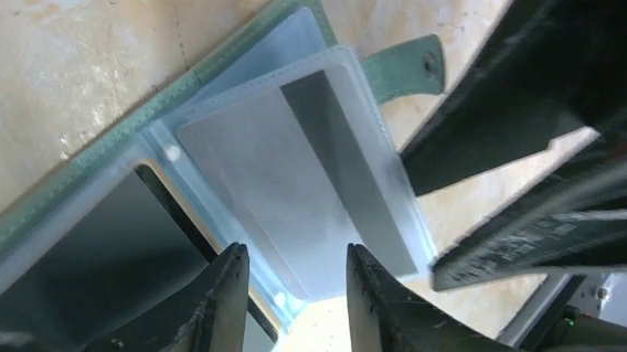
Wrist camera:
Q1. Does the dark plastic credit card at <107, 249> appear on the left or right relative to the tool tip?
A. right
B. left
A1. B. left

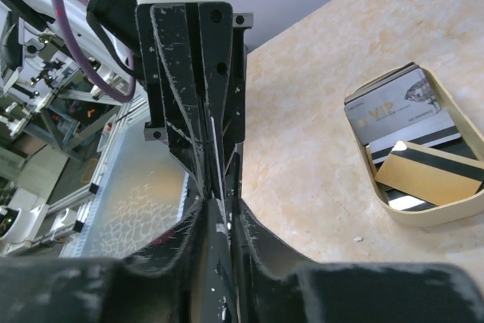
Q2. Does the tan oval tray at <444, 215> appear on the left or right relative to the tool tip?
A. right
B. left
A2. A. right

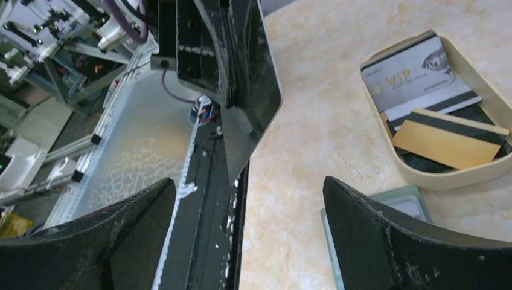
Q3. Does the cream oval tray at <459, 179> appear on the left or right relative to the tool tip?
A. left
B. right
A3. B. right

